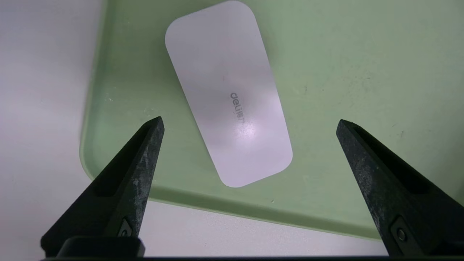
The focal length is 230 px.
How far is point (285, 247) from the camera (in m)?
0.248
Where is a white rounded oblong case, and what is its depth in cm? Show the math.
Pixel: (228, 94)
Opposite edges: (190, 109), (273, 78)
Span in the image = √((273 − 190)² + (109 − 78)²) = 89 px
Real span ≈ 6.1 cm
Distance from the camera = focal length × real span ÷ span in the image = 230 × 6.1 ÷ 89 = 15.8 cm
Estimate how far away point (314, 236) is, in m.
0.250
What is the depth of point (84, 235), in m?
0.061
